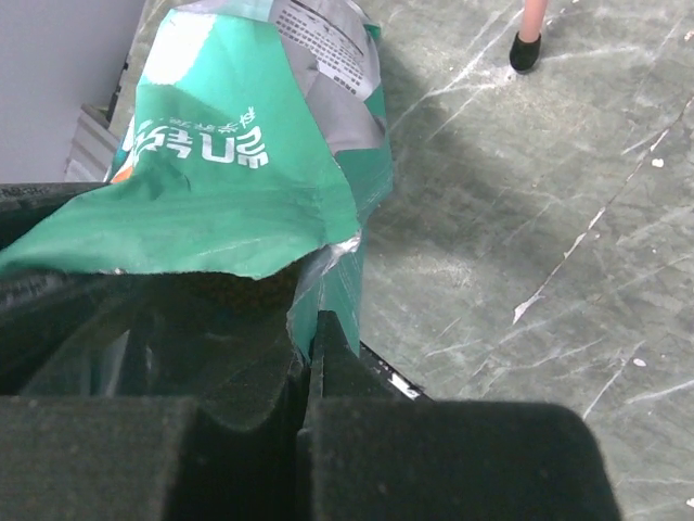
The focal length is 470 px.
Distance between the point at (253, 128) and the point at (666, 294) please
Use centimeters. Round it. approximately 32 cm
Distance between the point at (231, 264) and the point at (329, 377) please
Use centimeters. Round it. approximately 4 cm
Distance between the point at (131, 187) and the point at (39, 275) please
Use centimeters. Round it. approximately 3 cm
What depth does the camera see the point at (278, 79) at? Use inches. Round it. approximately 6 in
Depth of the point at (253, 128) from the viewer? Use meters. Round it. approximately 0.14 m
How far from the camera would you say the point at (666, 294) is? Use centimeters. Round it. approximately 33 cm
